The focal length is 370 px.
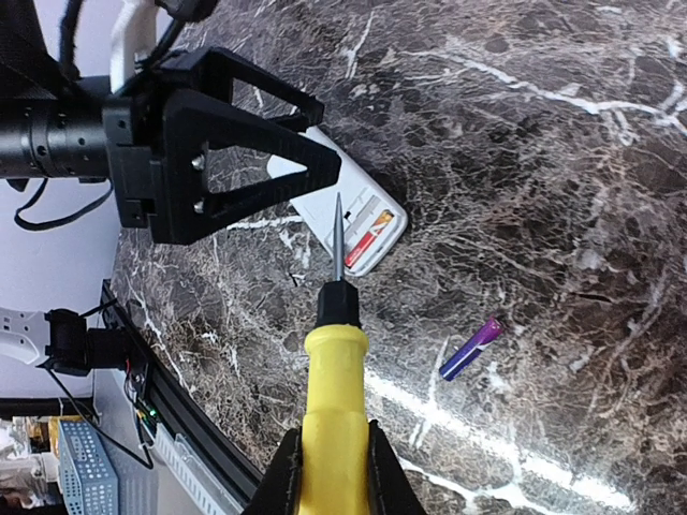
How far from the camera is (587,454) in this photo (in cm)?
13.6

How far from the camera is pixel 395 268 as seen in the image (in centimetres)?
22.6

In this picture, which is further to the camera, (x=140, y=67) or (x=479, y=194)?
(x=479, y=194)

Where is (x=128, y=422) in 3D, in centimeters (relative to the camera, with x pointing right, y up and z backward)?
(-33.4, -26.7, -49.4)

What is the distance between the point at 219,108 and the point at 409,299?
150mm

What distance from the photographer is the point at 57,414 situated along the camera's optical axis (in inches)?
22.75

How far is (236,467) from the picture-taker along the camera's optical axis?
30.5cm

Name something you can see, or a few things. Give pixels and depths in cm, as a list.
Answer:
- yellow-handled screwdriver [335, 402]: 8.5 cm
- red battery [362, 241]: 22.7 cm
- remote [360, 215]: 22.8 cm

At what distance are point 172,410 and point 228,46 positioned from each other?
0.474 metres

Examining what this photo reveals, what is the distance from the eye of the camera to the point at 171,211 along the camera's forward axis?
5.56 inches

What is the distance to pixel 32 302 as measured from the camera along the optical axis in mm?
538

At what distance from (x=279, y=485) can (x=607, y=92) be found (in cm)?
22.6

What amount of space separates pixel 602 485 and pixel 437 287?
0.148 metres

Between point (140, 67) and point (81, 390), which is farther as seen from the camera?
point (81, 390)

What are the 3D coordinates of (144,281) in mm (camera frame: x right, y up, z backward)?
(-273, -34, -484)

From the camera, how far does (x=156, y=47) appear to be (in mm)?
144

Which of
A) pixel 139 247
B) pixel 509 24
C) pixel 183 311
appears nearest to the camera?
pixel 509 24

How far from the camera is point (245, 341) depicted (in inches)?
12.34
